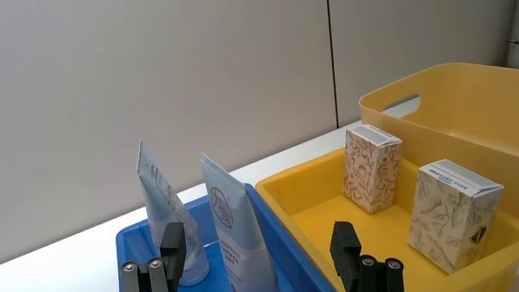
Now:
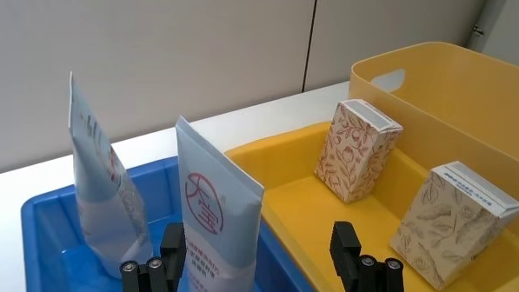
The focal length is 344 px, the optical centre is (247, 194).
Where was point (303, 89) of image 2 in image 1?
[338, 126]
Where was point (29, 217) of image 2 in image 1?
[121, 243]
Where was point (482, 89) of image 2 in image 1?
[496, 95]
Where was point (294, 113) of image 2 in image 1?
[328, 147]
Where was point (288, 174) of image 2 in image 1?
[317, 195]
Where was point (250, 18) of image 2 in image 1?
[277, 78]
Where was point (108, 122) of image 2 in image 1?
[176, 176]
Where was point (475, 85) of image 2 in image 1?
[490, 93]
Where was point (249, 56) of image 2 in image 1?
[281, 107]
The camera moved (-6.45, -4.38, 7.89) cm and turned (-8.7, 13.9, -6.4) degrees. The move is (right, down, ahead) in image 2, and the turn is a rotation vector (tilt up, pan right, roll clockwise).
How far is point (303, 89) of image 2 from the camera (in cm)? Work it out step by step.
Same point in image 1: (338, 126)
Lens distortion: small
With the camera's turn undone = (338, 126) rotated by (8.7, -13.9, 6.4) degrees = (264, 79)
Parallax in x = 264 − 303 = -39 px
Pixels from centre = 264 − 247 = 17 px
Depth = (focal length × move right − pixels from centre × move ahead) / parallax = (344 × (-6.45) − 17 × 7.89) / (-39) = (-2218.8 − 134.13) / (-39) = -2352.93 / (-39) = 60.3 cm
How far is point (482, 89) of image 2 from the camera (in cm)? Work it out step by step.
Same point in image 1: (496, 95)
Lens distortion: small
With the camera's turn undone = (496, 95) rotated by (8.7, -13.9, 6.4) degrees = (405, 75)
Parallax in x = 405 − 482 = -77 px
Pixels from centre = 405 − 247 = 158 px
Depth = (focal length × move right − pixels from centre × move ahead) / parallax = (344 × (-6.45) − 158 × 7.89) / (-77) = (-2218.8 − 1246.62) / (-77) = -3465.42 / (-77) = 45.0 cm
